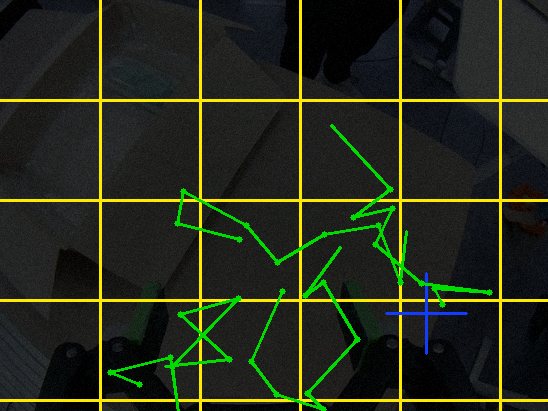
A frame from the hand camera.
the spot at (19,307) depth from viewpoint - 0.363 m
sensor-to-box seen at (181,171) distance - 0.365 m
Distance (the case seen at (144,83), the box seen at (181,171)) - 0.184 m
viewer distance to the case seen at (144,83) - 0.424 m
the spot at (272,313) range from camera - 0.387 m
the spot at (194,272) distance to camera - 0.395 m
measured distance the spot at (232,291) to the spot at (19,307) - 0.368 m
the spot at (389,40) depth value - 1.665 m
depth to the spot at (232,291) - 0.392 m
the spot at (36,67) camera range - 0.407 m
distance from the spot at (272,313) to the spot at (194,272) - 0.116 m
